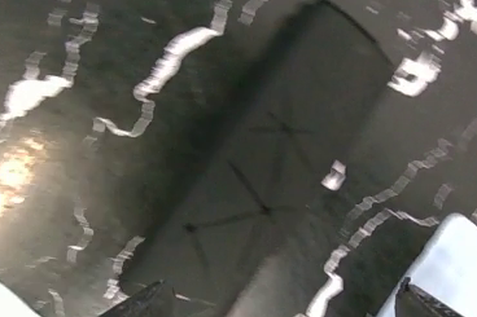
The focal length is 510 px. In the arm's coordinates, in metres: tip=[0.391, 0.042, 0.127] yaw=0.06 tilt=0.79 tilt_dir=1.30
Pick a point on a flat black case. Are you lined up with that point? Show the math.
Flat black case: pixel (263, 174)
Going straight down, the gripper lands at: (229, 248)
Offset right in the image ≈ 0.016 m
Offset up in the image ≈ 0.033 m
Image right, in the arm's axes = (cos(yaw), sin(yaw)) = (cos(0.06), sin(0.06)) = (0.998, 0.060)
Image up, in the arm's axes = (-sin(yaw), cos(yaw)) = (-0.060, 0.998)
Move = offset right · image right + offset up · image up = 0.016 · (0.998, 0.060) + 0.033 · (-0.060, 0.998) = (0.014, 0.034) m
Goal = tip + move = (0.391, 0.042) + (0.014, 0.034) = (0.405, 0.076) m
Length of the move = √(0.014² + 0.034²) = 0.037 m
Lined up (within 0.02 m)? 0.037 ≥ 0.02, so no
